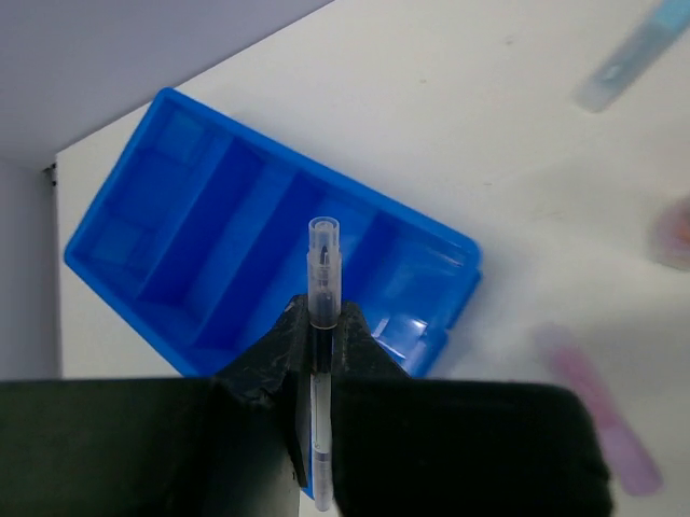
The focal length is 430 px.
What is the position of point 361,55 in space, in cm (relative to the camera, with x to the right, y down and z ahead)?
(1.7, -21.4, 43.6)

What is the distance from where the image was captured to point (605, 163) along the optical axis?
33.0cm

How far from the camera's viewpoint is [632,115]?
330 mm

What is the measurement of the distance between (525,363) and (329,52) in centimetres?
36.4

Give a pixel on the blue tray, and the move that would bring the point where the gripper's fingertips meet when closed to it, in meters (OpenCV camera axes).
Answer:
[194,237], offset (-0.139, -0.041, 0.258)

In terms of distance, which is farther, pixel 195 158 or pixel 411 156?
pixel 195 158

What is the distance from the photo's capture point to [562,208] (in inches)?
13.17

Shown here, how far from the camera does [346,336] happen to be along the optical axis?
0.343 ft

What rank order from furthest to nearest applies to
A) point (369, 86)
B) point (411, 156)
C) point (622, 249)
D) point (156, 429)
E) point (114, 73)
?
point (114, 73) > point (369, 86) > point (411, 156) > point (622, 249) > point (156, 429)

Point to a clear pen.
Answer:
(320, 269)

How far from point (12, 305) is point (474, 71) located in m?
0.591

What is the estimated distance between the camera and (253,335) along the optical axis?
401 millimetres

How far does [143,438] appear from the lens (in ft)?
0.103

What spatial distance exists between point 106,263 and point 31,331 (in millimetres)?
203

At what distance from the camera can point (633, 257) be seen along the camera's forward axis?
30.9 centimetres

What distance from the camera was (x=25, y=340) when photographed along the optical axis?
51.6cm

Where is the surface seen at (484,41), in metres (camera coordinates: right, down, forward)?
(0.130, -0.205, 0.389)

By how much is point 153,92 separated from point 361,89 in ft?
0.923

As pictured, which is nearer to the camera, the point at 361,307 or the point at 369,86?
the point at 361,307
